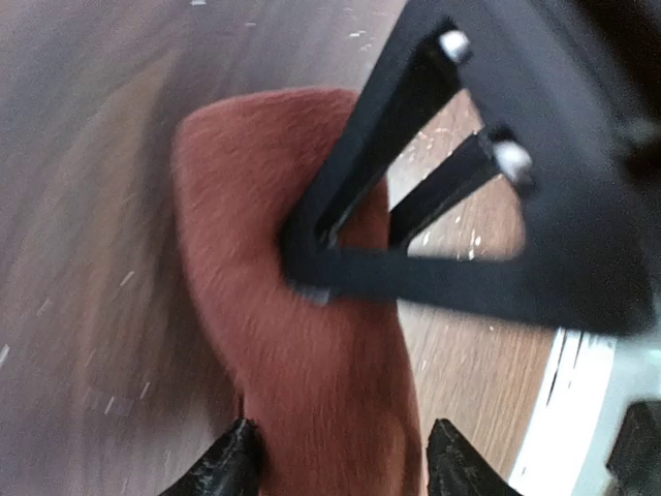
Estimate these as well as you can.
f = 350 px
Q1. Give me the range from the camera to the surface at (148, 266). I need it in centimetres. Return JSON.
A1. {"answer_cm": 10.7}

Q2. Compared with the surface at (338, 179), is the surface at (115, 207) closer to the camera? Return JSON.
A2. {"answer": false}

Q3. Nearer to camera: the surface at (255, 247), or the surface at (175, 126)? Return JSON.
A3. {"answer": "surface at (255, 247)"}

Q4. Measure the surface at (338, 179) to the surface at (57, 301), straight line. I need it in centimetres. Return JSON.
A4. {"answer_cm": 10.3}

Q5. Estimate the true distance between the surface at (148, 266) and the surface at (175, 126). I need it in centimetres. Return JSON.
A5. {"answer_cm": 5.1}

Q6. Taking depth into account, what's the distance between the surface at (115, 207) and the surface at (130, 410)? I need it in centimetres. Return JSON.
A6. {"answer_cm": 7.2}

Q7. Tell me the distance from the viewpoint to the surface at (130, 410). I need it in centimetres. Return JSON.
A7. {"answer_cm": 10.1}

